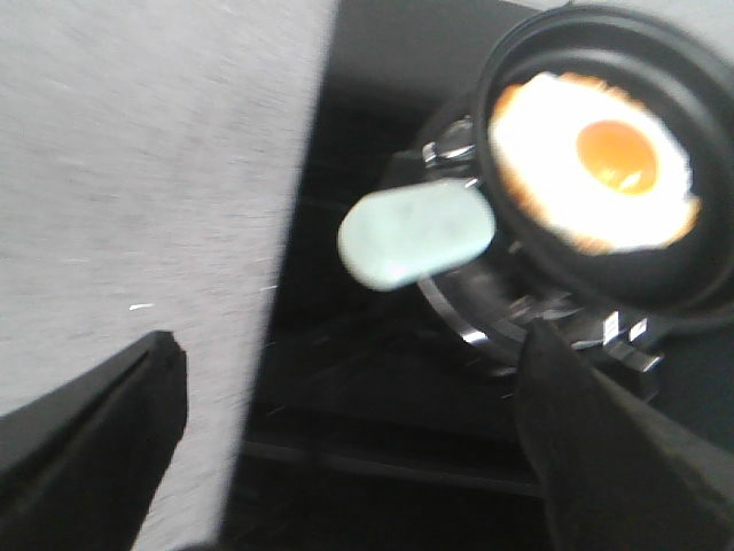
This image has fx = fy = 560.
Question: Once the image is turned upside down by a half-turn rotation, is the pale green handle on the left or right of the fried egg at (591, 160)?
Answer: Right.

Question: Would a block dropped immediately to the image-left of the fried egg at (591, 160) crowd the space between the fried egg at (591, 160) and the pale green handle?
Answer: Yes.

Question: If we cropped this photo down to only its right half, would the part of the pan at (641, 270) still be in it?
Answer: Yes.

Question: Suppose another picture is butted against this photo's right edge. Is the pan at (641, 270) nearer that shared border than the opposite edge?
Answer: Yes.

